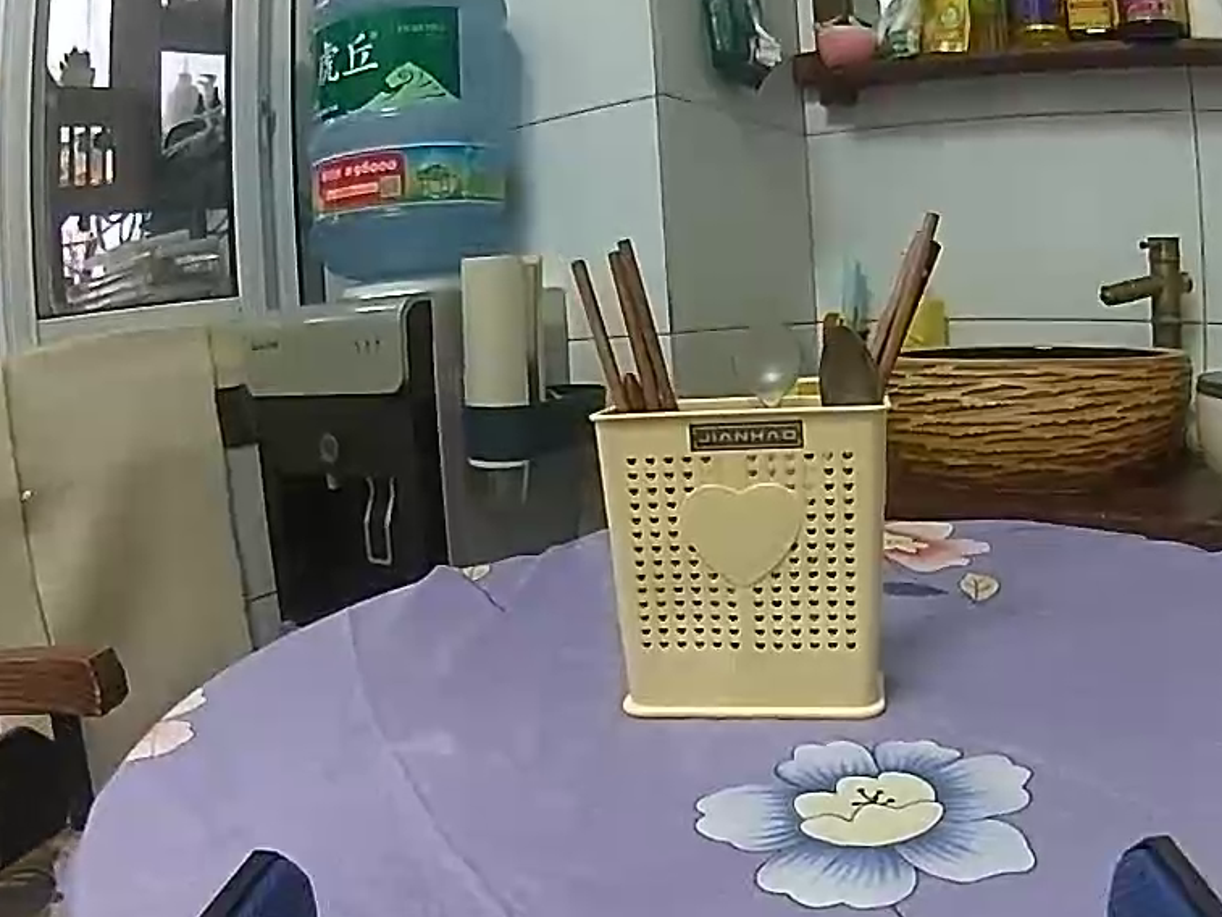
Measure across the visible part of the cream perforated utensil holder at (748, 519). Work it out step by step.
Physical size ≈ 13.1 cm
Edges: (613, 557), (882, 559)
Apparent size = √((882 - 613)² + (559 - 557)²) = 269 px
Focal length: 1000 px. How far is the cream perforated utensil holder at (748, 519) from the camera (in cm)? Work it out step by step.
Depth = focal length × physical size / apparent size = 1000 × 13.1 / 269 = 48.7 cm
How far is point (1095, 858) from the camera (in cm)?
33.4
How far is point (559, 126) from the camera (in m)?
1.19
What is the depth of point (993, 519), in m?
0.95
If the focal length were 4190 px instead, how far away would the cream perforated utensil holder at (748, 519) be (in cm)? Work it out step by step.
Depth = focal length × physical size / apparent size = 4190 × 13.1 / 269 = 204.0 cm
